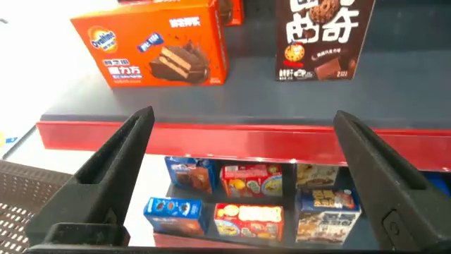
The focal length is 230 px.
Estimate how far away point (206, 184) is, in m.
0.65
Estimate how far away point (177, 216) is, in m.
0.54
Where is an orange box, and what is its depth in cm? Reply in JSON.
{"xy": [153, 41], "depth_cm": 26.8}
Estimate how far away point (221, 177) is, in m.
0.60
